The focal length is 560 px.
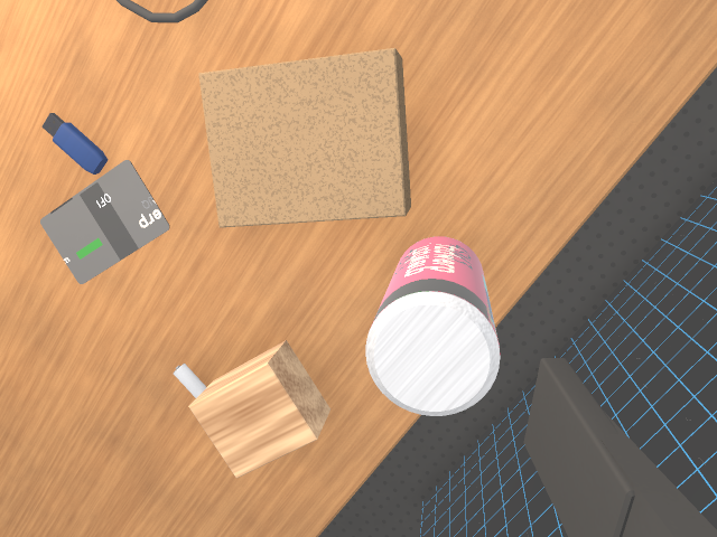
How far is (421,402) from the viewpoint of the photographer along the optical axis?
229 mm

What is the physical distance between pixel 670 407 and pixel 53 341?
74.8 cm

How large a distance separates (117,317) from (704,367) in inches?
28.89

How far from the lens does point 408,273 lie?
26.4 centimetres

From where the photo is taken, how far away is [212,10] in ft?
1.108

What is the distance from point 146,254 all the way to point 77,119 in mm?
100

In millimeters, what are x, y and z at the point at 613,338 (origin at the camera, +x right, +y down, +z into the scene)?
(456, 126, 1038)

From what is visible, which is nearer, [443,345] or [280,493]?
[443,345]

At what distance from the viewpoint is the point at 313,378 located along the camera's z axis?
0.382 m

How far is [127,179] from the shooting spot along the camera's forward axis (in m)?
0.370

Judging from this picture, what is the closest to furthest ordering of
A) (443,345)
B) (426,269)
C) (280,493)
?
1. (443,345)
2. (426,269)
3. (280,493)

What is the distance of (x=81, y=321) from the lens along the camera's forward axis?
402 mm

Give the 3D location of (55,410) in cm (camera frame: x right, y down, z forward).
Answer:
(-23.4, 10.9, 42.4)

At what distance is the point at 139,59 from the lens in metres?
0.352

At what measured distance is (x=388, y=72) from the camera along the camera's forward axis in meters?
0.288

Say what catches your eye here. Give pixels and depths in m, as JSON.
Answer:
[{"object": "card", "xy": [104, 223], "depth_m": 0.380}, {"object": "plug", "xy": [75, 144], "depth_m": 0.361}, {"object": "box", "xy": [308, 140], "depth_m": 0.303}, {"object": "block", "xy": [261, 410], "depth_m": 0.347}, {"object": "can", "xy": [435, 331], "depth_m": 0.221}, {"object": "battery", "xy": [189, 380], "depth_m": 0.387}]

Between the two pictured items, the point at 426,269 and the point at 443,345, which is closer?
the point at 443,345

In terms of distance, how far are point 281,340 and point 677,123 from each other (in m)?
1.002
